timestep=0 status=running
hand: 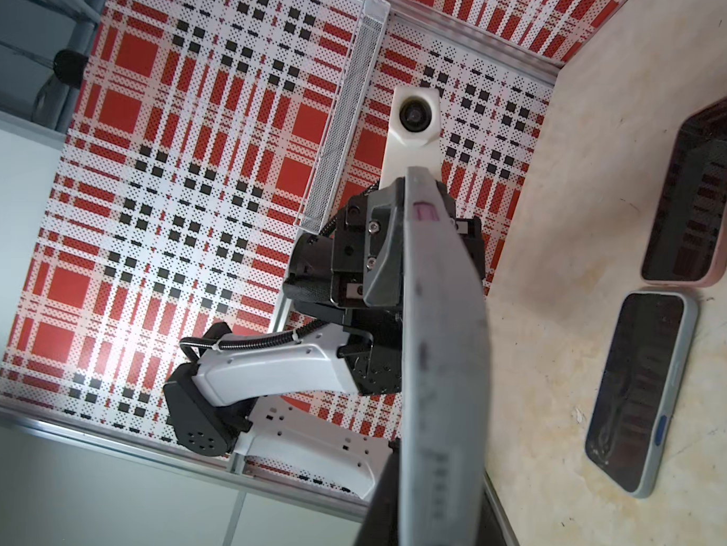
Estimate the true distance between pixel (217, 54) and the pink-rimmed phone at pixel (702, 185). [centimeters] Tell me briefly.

89.1 centimeters

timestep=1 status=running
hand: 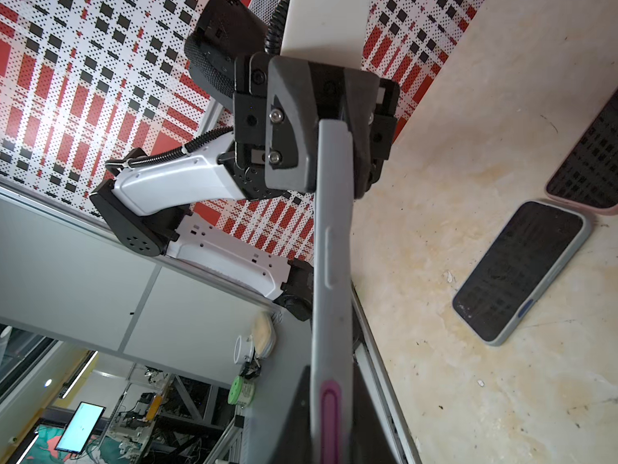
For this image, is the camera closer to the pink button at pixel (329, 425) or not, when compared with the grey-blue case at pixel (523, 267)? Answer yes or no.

yes

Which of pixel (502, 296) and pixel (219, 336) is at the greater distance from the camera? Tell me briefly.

It's pixel (219, 336).

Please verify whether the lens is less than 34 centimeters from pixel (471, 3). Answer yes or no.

no

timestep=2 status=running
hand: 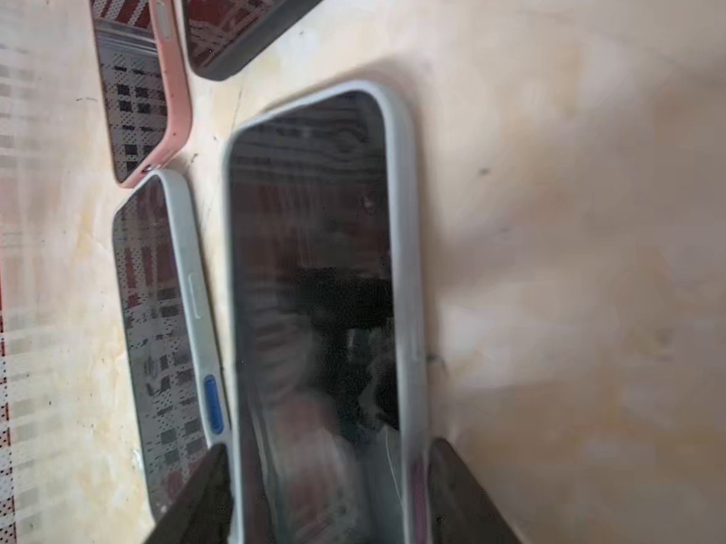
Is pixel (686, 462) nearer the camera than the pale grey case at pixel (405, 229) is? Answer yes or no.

yes

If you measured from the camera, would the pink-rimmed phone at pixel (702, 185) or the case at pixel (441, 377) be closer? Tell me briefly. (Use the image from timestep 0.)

The case is closer.

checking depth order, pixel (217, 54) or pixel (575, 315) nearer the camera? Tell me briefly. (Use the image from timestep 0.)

The closer one is pixel (575, 315).

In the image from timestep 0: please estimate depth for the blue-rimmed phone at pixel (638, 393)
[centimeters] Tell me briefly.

That's 25.0 centimeters.

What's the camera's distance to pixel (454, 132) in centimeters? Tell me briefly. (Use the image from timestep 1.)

Close to 48.7 centimeters.

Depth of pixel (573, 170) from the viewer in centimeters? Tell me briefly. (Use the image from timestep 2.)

Its depth is about 8.4 centimeters.

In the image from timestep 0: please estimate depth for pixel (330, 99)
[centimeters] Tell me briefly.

Roughly 80.2 centimeters.

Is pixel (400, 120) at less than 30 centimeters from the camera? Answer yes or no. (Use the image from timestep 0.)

yes

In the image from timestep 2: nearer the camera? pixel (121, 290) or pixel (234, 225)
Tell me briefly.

Should be pixel (234, 225).

